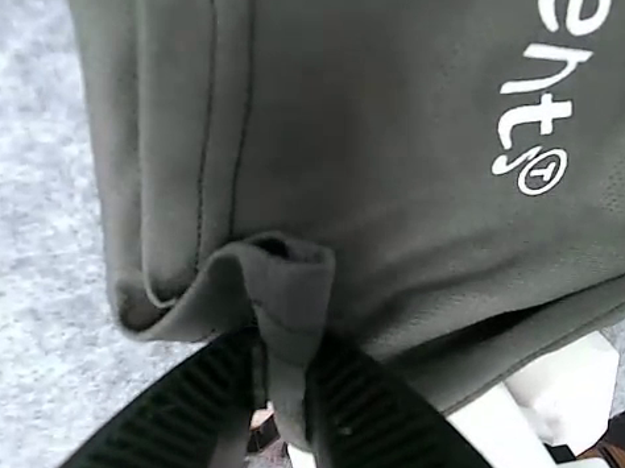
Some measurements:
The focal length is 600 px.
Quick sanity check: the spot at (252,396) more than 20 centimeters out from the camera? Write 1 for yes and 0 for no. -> 0
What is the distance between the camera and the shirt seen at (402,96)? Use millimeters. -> I'd say 110 millimeters.
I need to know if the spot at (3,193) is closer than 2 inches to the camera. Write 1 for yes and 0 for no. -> 0
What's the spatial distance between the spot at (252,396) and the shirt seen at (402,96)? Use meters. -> Estimated: 0.063 meters.
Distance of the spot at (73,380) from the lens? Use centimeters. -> Looks like 13.4 centimeters.
